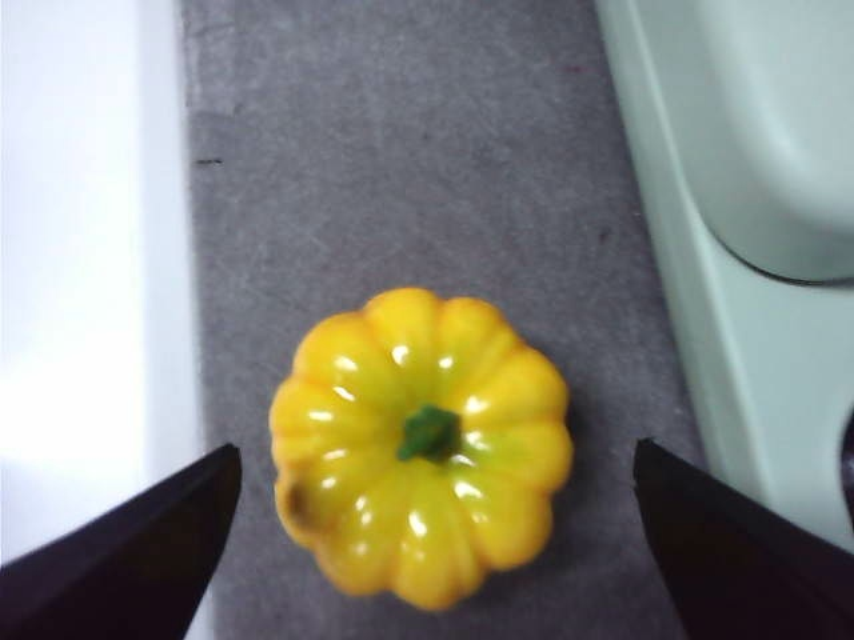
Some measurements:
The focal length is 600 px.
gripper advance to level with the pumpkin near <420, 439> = 0.010 metres
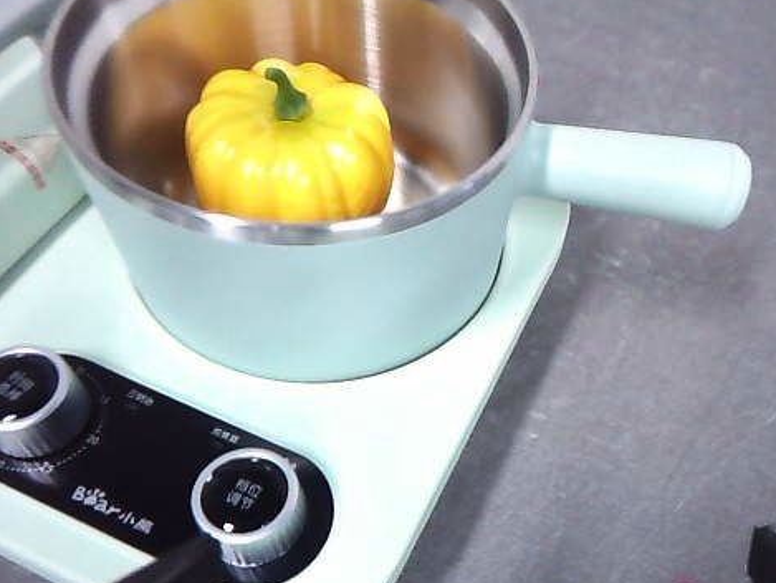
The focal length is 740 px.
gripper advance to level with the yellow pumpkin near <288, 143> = 0.181 metres
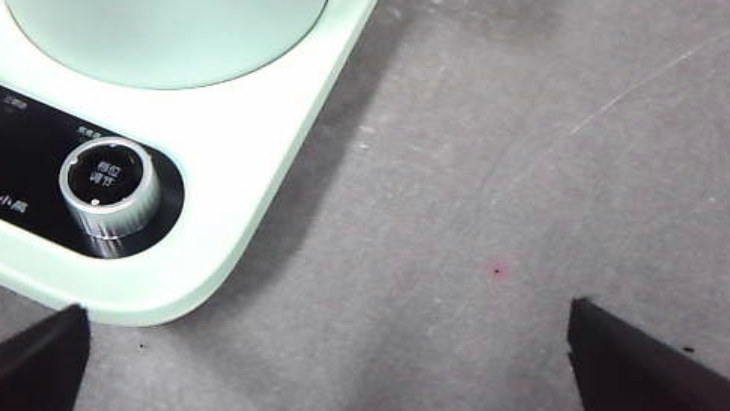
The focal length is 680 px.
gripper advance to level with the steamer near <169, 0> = 0.151 metres
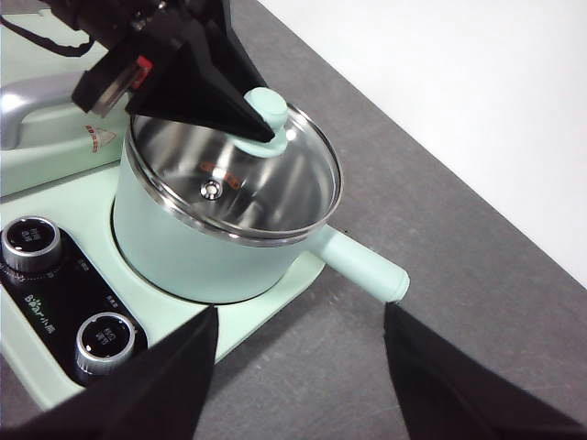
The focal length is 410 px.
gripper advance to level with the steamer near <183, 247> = 0.136 metres
